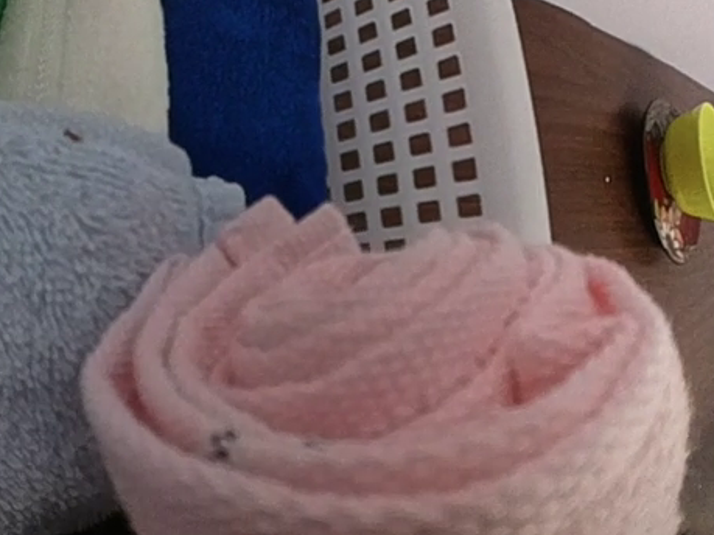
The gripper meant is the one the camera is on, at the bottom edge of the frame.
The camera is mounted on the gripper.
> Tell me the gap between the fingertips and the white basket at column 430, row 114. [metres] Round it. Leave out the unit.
0.11
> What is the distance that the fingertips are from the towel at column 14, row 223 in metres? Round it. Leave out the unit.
0.08
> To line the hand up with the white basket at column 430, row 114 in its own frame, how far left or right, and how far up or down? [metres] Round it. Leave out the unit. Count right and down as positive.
0.02, -0.06
